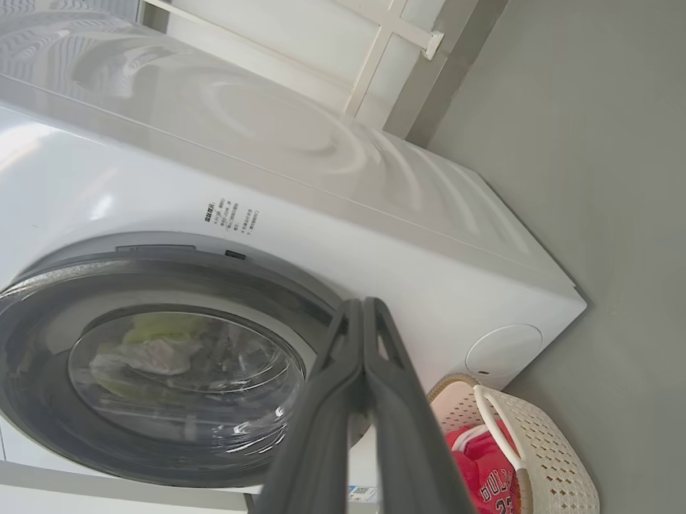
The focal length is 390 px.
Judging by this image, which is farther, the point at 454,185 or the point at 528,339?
the point at 454,185

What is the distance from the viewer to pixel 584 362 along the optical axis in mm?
456

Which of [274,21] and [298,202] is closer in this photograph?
[298,202]

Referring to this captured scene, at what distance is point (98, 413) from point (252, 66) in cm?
79.5

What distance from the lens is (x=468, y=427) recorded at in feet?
1.75

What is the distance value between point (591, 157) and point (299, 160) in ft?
1.33

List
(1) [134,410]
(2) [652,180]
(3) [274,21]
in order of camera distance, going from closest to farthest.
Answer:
(2) [652,180] → (1) [134,410] → (3) [274,21]

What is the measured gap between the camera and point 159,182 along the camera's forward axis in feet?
1.08

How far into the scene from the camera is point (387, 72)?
978 mm

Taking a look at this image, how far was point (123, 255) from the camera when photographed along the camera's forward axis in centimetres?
33.2

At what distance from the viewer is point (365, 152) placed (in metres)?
0.55

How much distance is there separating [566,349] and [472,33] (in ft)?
2.31

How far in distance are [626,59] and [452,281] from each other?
0.42 m

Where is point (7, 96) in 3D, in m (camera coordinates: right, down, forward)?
(-0.262, -0.125, 0.294)

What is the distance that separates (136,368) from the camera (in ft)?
1.57

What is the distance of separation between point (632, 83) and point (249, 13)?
781 millimetres

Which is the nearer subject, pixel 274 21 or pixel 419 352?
pixel 419 352

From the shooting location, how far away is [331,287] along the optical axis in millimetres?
403

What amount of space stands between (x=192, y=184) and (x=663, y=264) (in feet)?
1.56

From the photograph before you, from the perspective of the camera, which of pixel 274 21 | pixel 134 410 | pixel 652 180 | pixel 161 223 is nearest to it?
pixel 161 223

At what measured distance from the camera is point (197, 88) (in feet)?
1.54

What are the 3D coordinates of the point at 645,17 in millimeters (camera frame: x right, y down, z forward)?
(409, -325, 495)

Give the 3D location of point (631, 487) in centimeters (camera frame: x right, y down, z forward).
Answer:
(28.1, 22.5, 37.0)
